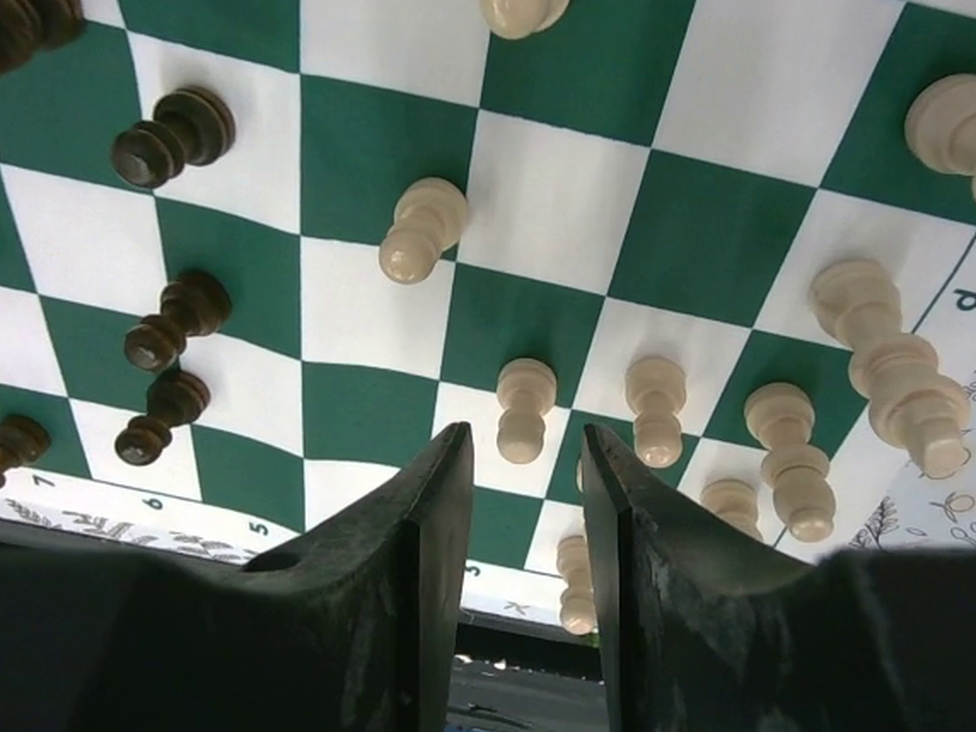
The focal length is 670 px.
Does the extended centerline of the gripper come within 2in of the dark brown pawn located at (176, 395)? no
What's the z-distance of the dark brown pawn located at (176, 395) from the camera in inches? 7.2in
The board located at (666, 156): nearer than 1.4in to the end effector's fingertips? no
